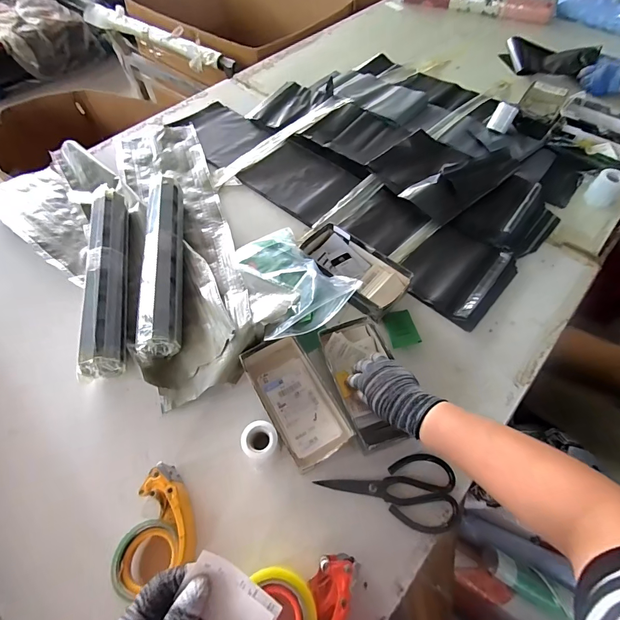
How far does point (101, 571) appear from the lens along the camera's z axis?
0.478m

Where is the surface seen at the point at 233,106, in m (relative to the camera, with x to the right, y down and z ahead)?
(-0.242, -0.641, 1.114)

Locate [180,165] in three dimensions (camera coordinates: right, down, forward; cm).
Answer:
(-35.8, -39.8, 97.5)

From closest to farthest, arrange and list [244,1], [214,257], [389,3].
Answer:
1. [214,257]
2. [389,3]
3. [244,1]

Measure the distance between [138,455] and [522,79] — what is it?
1.582 metres

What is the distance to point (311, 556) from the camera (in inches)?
20.11

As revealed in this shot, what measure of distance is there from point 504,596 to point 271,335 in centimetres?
75.7

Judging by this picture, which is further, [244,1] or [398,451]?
[244,1]

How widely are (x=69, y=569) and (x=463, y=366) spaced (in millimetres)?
684

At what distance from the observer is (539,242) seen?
2.752 feet

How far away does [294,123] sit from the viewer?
41.07 inches

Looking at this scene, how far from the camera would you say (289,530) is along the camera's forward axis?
1.726 ft

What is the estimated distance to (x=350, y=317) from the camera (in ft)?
2.390

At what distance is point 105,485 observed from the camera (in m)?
0.546

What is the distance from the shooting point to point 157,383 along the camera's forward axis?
634 millimetres

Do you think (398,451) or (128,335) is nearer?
(398,451)

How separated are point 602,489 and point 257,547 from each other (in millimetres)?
433

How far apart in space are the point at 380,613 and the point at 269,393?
342mm

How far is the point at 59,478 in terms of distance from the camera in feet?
1.767

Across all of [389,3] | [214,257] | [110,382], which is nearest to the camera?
[110,382]

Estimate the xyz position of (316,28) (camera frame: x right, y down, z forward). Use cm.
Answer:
(2.8, -116.6, 146.1)

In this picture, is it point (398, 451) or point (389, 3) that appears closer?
point (398, 451)

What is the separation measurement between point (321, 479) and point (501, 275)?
558 millimetres
